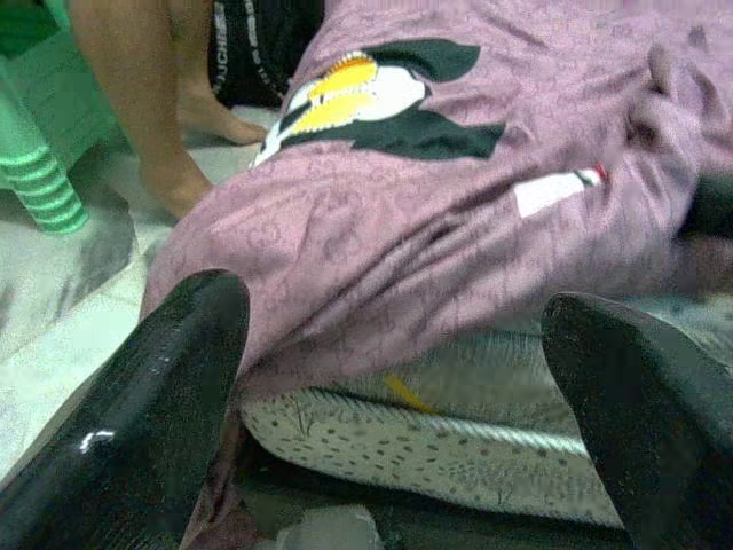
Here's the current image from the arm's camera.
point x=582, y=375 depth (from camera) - 88mm.
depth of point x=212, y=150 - 1052mm.
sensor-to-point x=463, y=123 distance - 327mm.
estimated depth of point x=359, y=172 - 265mm.
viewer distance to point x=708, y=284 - 234mm.
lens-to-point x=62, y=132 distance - 831mm.
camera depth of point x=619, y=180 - 191mm.
